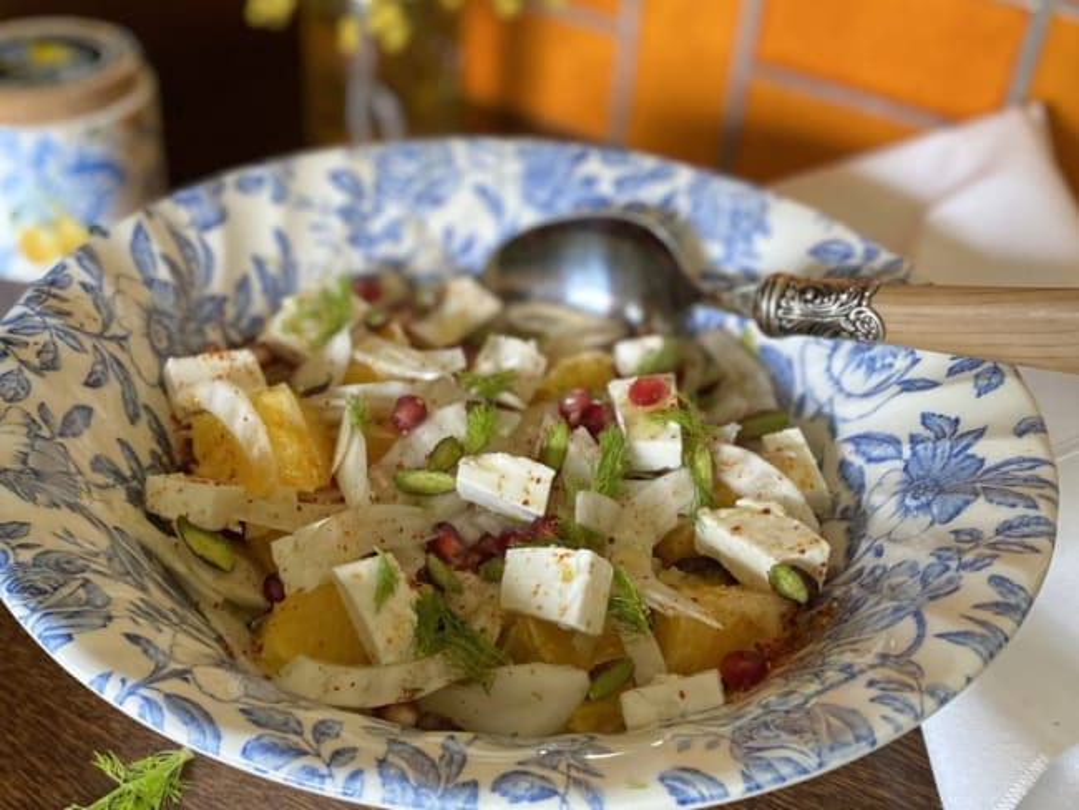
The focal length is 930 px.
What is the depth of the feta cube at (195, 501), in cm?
22.7
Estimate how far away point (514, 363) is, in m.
0.28
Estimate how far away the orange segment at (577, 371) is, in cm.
27.9
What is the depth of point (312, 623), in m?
0.21
